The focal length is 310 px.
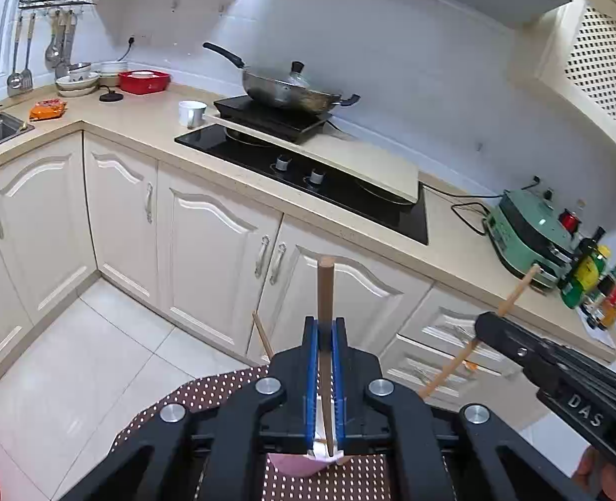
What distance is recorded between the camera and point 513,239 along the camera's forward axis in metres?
0.74

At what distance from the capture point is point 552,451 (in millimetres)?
707

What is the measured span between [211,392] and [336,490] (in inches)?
8.54

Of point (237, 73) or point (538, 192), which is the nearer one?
point (538, 192)

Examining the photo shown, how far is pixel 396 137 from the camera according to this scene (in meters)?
1.06

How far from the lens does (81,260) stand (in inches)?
41.07

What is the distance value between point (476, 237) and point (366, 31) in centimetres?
81.0

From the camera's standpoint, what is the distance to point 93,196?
921mm

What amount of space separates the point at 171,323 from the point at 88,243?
0.50 m

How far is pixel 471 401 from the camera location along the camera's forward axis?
866mm

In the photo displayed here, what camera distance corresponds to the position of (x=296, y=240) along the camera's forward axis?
74.5 cm

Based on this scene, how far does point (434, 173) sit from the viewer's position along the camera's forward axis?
3.522 feet

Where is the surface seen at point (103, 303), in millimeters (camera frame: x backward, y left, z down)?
(-1121, 899, 230)

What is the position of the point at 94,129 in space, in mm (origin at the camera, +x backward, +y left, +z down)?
(-759, 691, -385)

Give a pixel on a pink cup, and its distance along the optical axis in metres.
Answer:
(302, 464), 0.274 metres

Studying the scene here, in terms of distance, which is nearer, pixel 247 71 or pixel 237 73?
pixel 247 71

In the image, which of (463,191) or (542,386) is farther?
(463,191)

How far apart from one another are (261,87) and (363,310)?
0.67 metres
